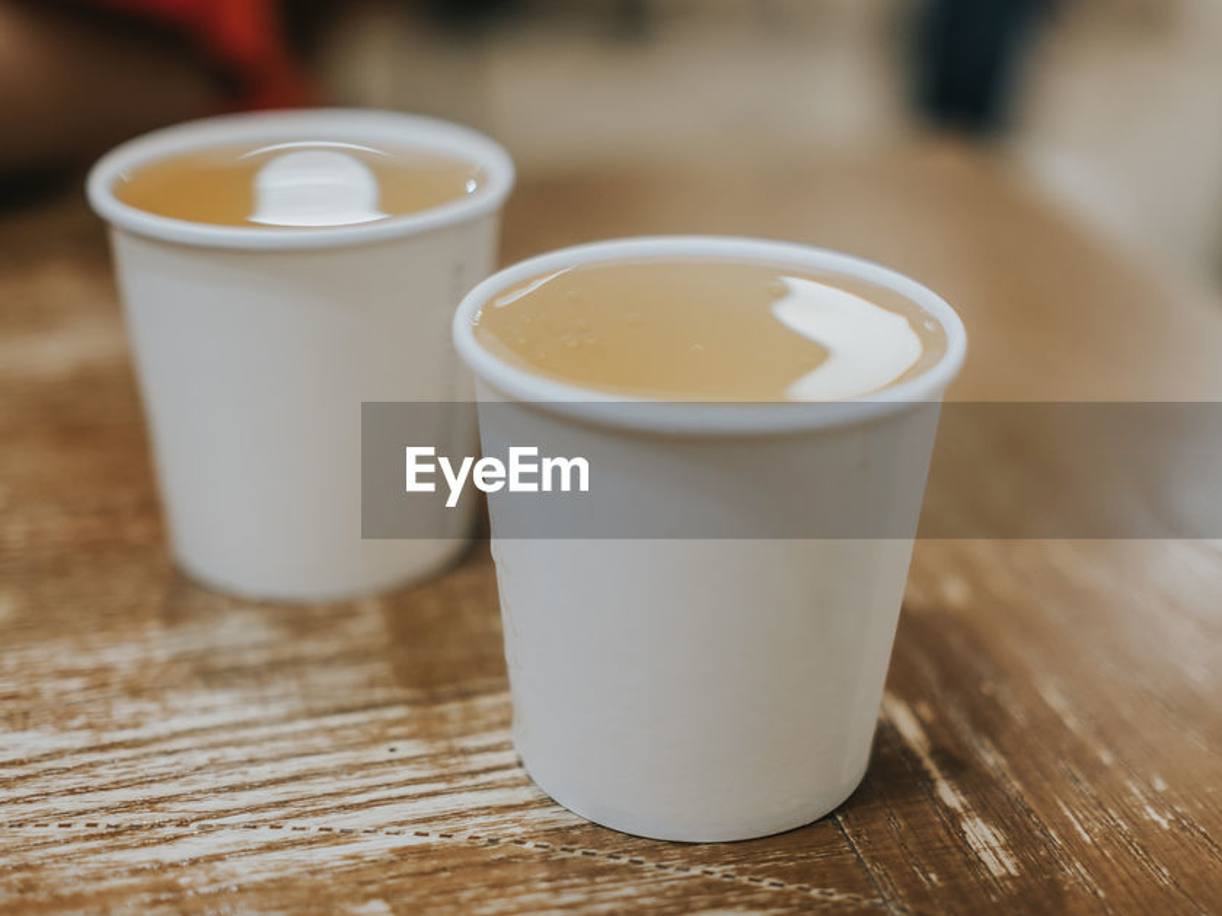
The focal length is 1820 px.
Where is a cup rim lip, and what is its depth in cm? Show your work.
Position in the image: (707, 411)
Edges: (453, 340), (964, 351)
Apparent size = sqrt((964 - 453)^2 + (351 - 340)^2) = 511 px
Actual size: about 6.6 cm
Distance from the camera = focal length * actual size / apparent size = 1820 * 6.6 / 511 = 23.5 cm
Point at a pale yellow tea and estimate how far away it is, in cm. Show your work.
Position in the image: (711, 332)
Edges: (475, 321), (945, 340)
Apparent size = sqrt((945 - 475)^2 + (340 - 321)^2) = 470 px
Actual size: about 6.7 cm
Distance from the camera = focal length * actual size / apparent size = 1820 * 6.7 / 470 = 25.9 cm
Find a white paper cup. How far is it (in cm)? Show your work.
Position in the image: (705, 618)
Edges: (676, 836), (739, 242)
Apparent size = sqrt((739 - 676)^2 + (836 - 242)^2) = 597 px
Actual size: about 8.2 cm
Distance from the camera = focal length * actual size / apparent size = 1820 * 8.2 / 597 = 25.0 cm
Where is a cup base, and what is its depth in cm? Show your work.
Position in the image: (688, 823)
Edges: (532, 782), (845, 800)
Apparent size = sqrt((845 - 532)^2 + (800 - 782)^2) = 314 px
Actual size: about 4.5 cm
Distance from the camera = focal length * actual size / apparent size = 1820 * 4.5 / 314 = 26.1 cm
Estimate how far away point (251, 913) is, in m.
0.24
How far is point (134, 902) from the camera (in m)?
0.25
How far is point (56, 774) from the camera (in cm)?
27.4
